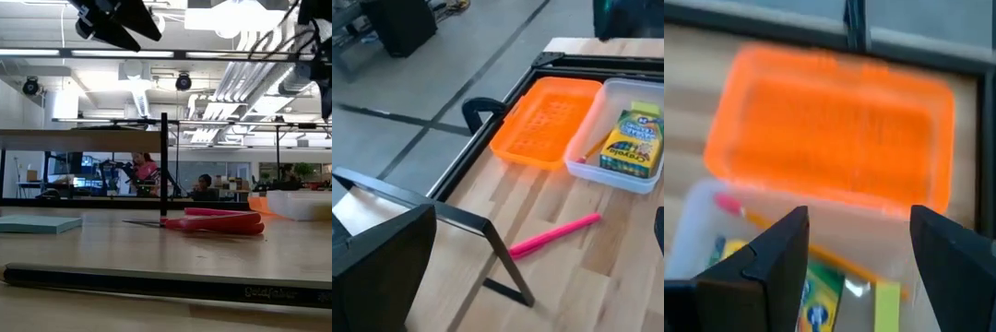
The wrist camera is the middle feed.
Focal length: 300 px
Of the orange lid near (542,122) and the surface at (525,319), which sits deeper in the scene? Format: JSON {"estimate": "orange lid near (542,122)"}
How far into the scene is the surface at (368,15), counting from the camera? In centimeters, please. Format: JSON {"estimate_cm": 326.9}
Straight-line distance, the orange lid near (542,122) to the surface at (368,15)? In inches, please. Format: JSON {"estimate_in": 134.6}
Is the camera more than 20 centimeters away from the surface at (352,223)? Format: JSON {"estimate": true}
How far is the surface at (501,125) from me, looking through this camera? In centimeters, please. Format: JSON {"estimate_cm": 58.3}
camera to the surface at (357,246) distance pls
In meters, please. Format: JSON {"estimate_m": 0.074}
